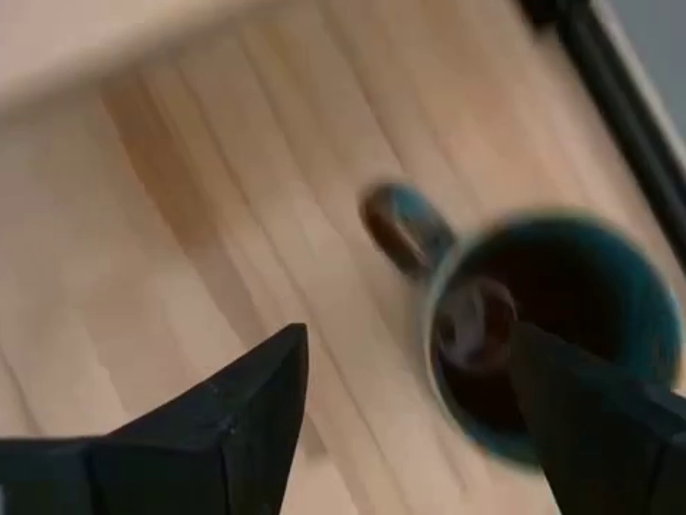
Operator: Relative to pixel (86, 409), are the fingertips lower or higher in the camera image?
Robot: higher
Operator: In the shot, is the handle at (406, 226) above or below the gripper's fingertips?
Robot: above
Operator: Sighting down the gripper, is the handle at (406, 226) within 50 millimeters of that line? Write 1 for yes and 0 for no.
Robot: 1
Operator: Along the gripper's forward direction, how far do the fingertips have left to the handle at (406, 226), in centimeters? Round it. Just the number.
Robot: 18
